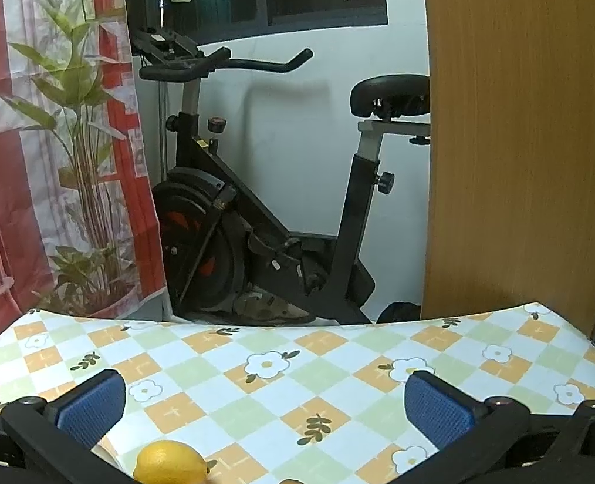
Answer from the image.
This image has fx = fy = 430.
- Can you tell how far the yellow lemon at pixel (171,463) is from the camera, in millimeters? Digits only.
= 326
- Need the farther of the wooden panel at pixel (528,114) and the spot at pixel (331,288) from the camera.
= spot at pixel (331,288)
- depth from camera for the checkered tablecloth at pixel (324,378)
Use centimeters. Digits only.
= 50.4
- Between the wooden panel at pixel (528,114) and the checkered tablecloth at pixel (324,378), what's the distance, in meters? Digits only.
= 0.447
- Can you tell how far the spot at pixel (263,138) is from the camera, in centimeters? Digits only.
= 147.3
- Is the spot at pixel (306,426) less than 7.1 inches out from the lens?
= no
